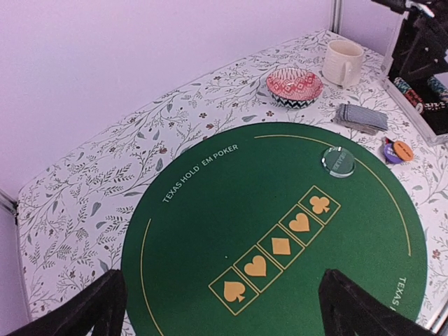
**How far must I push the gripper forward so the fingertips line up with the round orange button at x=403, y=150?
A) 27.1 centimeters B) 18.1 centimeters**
A)

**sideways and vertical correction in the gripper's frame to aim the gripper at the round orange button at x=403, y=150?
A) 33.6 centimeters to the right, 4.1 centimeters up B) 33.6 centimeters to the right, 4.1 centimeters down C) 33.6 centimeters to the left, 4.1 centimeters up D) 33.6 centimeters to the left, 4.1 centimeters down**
B)

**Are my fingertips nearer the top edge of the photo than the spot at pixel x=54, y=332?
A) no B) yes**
B)

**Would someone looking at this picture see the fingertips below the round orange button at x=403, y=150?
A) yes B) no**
A)

